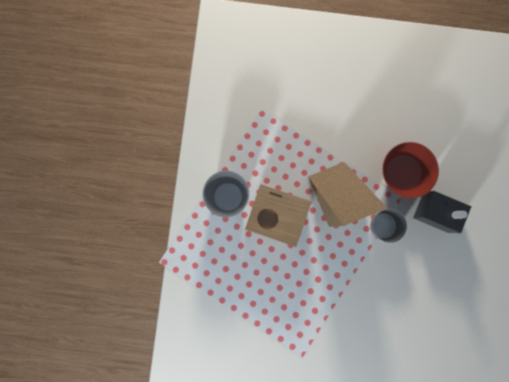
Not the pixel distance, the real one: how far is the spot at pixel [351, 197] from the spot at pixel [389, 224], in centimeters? 15 cm
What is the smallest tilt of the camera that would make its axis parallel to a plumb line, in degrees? 5°
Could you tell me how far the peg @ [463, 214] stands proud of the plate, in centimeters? 4 cm
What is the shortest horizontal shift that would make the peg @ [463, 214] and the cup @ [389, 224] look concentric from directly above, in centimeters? 13 cm
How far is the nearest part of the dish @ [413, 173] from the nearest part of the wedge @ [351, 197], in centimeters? 5 cm
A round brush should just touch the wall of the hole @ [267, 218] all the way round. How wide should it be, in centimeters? 4 cm
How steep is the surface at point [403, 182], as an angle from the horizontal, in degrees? 0°
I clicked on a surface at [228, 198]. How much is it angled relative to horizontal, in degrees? 0°
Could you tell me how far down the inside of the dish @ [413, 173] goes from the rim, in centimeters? 4 cm
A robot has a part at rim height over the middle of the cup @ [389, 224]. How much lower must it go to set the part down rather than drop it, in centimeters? 5 cm
